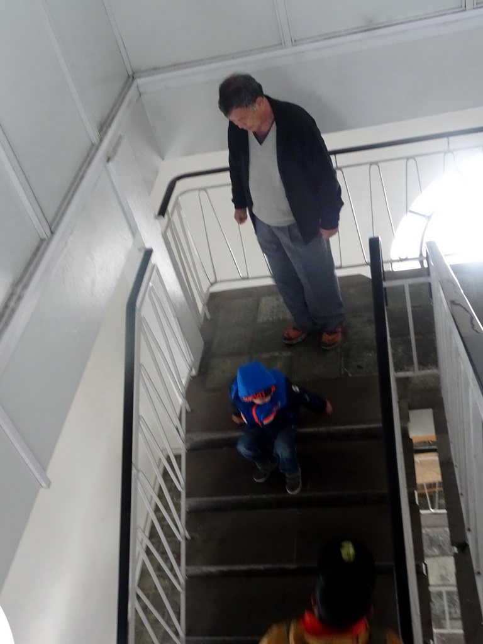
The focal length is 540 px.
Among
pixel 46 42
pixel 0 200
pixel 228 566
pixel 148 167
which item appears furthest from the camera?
pixel 148 167

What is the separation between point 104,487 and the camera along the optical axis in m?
3.68

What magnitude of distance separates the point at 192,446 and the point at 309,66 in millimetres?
2279

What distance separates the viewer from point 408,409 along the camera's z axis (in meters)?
2.96

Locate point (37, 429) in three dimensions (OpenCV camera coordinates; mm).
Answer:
(-717, 377, 1902)

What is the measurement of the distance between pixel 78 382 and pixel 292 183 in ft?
4.16

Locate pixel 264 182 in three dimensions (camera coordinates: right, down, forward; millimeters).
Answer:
(107, -650, 2514)

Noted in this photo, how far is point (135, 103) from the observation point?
3203 millimetres

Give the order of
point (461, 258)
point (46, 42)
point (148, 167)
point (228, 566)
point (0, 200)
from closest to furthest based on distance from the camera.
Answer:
1. point (0, 200)
2. point (46, 42)
3. point (228, 566)
4. point (148, 167)
5. point (461, 258)

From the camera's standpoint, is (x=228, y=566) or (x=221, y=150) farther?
(x=221, y=150)

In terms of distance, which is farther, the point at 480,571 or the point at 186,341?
the point at 186,341

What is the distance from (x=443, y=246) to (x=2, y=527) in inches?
185

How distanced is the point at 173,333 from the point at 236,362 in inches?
21.0

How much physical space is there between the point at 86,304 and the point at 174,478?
3.25 ft

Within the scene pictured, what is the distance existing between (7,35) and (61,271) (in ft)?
2.87

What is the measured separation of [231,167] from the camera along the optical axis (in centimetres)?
265

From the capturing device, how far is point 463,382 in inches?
71.8

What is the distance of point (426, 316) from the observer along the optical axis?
328 centimetres

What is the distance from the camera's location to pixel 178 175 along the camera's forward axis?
3320 millimetres

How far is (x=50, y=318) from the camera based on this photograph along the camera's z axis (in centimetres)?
204

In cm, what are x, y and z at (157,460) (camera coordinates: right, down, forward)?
(-67, 110, 430)

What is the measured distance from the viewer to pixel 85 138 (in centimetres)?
253
